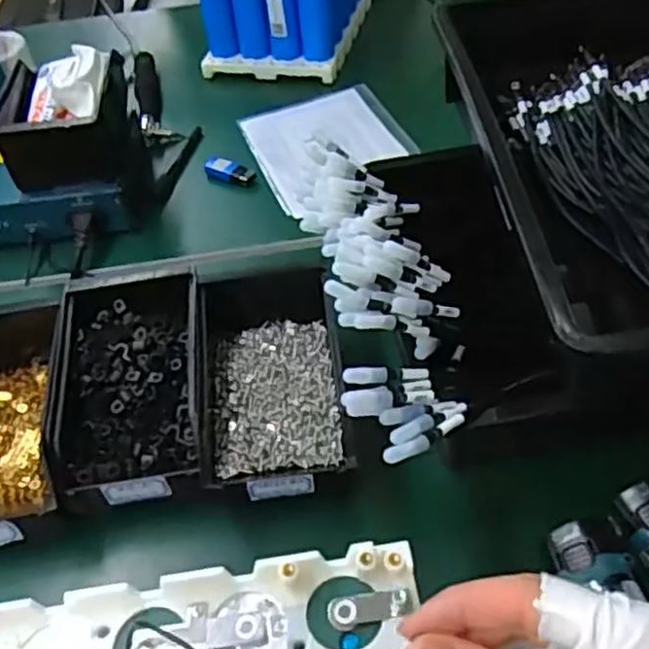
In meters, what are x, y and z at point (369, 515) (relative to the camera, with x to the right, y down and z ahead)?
(0.032, 0.134, 0.521)

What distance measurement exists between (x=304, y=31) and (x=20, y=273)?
44.5cm

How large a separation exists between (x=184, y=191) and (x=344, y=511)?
0.41 metres

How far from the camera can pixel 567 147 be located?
602 mm

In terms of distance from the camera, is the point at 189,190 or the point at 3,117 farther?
the point at 189,190

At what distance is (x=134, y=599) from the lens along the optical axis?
1.085ft

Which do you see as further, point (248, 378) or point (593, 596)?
point (248, 378)

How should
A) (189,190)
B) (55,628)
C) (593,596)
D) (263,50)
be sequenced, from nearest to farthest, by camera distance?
(593,596) → (55,628) → (189,190) → (263,50)

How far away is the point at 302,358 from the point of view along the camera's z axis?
21.86 inches

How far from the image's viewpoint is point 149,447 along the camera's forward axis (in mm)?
524

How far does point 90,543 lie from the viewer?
20.12 inches

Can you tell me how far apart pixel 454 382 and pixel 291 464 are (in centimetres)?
12.6

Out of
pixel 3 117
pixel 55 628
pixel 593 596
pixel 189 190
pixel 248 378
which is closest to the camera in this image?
pixel 593 596

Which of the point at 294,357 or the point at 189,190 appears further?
the point at 189,190

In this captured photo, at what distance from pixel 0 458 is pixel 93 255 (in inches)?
9.39

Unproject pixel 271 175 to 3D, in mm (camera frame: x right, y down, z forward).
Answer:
(-57, -160, 778)

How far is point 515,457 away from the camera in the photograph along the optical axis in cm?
50.4

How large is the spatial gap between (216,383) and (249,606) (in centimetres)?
23.9

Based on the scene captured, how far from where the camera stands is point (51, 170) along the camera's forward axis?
68.8 cm

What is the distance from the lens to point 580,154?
1.927 feet

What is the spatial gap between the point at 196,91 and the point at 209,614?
0.75m

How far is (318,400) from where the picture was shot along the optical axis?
52.6cm

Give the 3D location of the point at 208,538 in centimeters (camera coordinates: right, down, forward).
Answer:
(-8.4, 15.4, 52.9)
